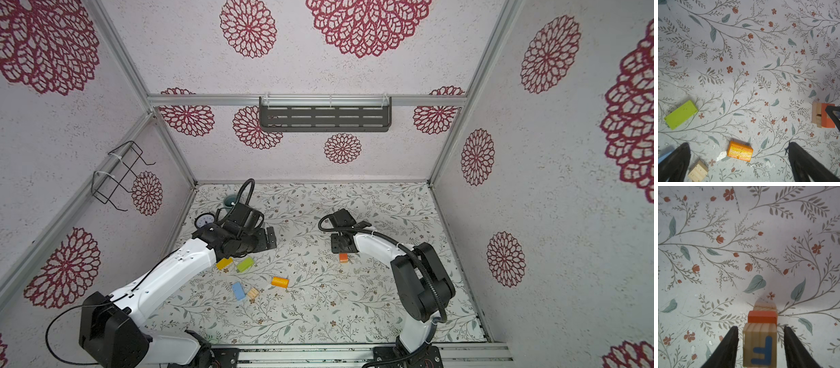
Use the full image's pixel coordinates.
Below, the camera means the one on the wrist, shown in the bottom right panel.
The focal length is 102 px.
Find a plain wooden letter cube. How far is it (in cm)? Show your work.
Location: (759, 345)
Opposite edges: (743, 345), (776, 345)
Apparent size = 776 - 743 = 33 px
Real size: about 2.8 cm
Depth = focal length * real size / apparent size = 102 * 2.8 / 33 = 8.7 cm
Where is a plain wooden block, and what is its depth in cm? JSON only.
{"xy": [765, 306], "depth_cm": 13.3}
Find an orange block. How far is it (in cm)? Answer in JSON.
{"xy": [762, 317], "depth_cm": 10.0}
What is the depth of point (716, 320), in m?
0.148
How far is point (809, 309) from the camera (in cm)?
14.2
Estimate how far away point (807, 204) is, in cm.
14.0
